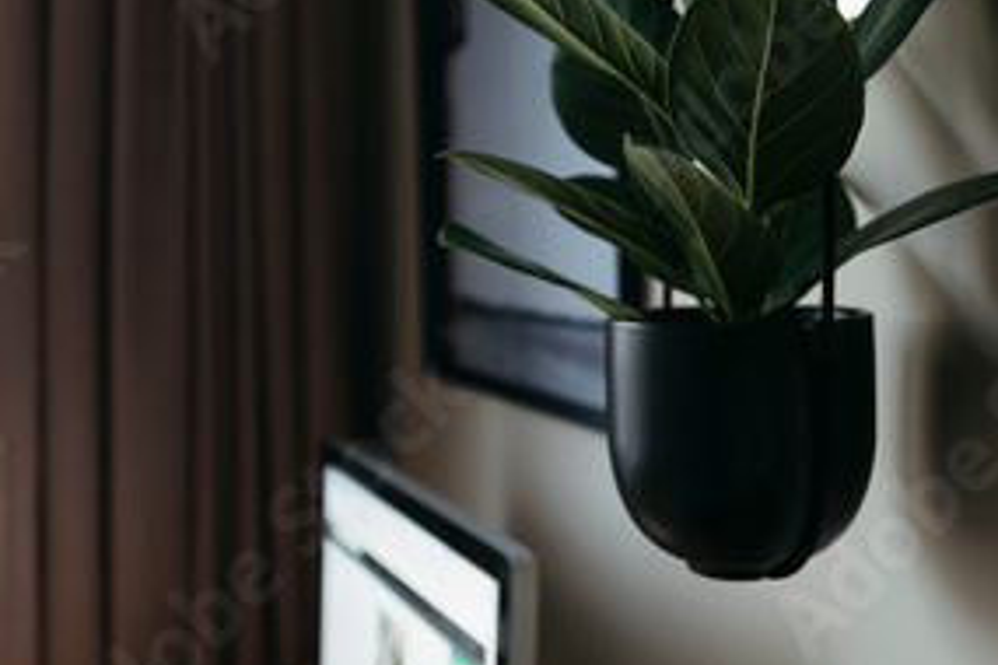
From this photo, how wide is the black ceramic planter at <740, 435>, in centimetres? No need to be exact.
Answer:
Approximately 15 cm
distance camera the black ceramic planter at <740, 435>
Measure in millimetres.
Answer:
Approximately 937 mm
